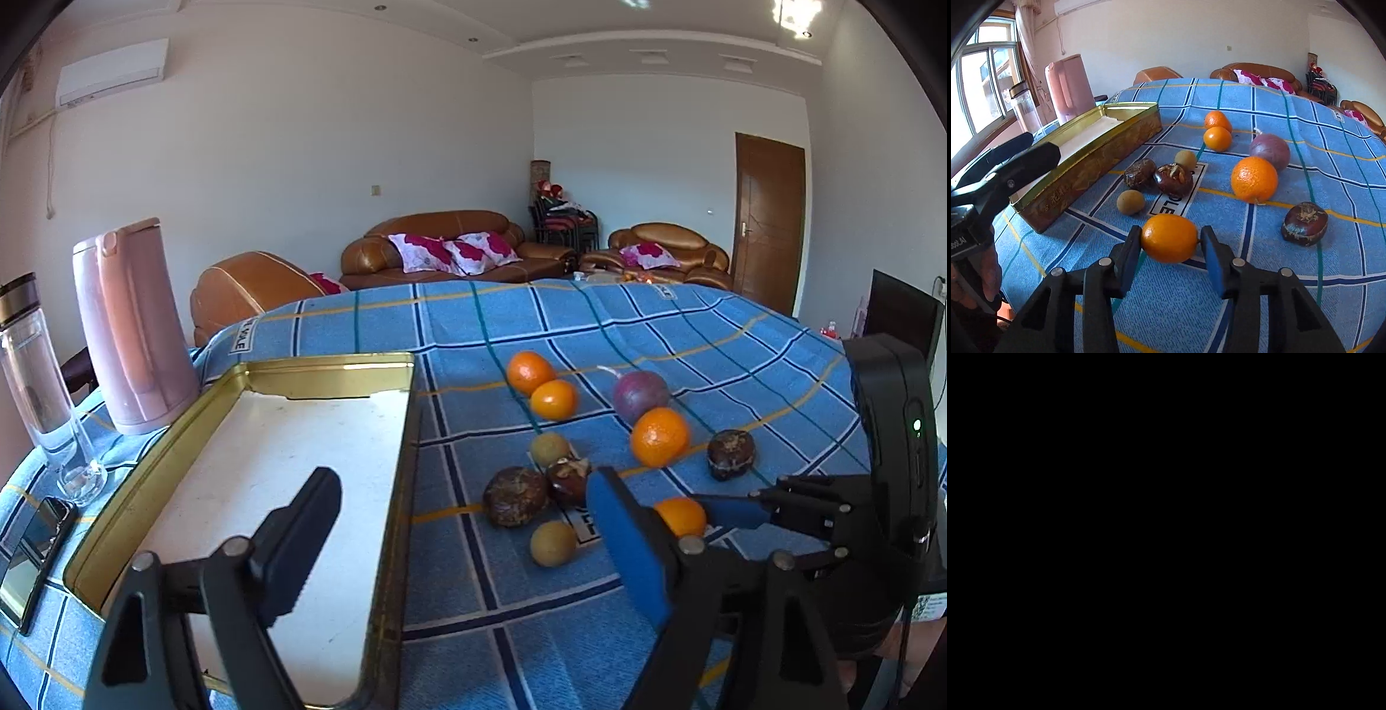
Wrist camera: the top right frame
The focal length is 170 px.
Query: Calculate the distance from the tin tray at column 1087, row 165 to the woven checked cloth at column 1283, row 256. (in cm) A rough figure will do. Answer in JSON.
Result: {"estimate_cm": 23}
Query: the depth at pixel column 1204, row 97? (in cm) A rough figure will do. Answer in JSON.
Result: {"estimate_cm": 34}
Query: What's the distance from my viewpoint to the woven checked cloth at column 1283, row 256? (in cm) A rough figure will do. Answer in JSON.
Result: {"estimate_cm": 11}
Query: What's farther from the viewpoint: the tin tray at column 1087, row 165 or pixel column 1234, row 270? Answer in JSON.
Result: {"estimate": "tin tray at column 1087, row 165"}
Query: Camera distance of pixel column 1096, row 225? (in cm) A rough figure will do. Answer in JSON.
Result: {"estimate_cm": 15}
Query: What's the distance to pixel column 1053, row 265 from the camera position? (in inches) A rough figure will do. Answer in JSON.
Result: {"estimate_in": 5}
